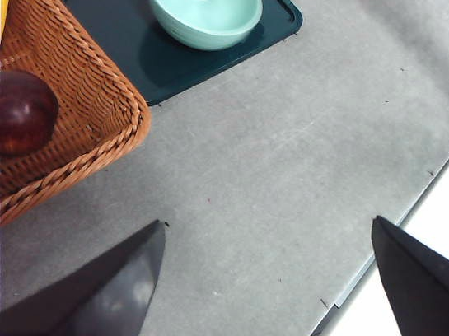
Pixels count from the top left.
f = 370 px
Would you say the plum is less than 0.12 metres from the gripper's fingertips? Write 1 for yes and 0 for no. 0
